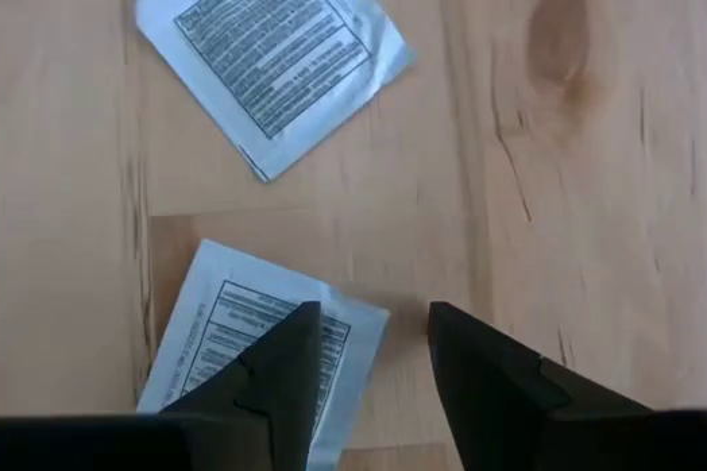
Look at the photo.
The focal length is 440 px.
(1) Which way should you move, and how far in each direction, so you point directly at the white antiseptic packet at (284, 62) in metres? Number only. Use signs: + is right and up.
Solution: (-0.024, +0.060)
(2) Tell me the along-axis distance from the gripper's tips to the white antiseptic packet at (284, 62). Report lengths in metres. Number only.
Solution: 0.026
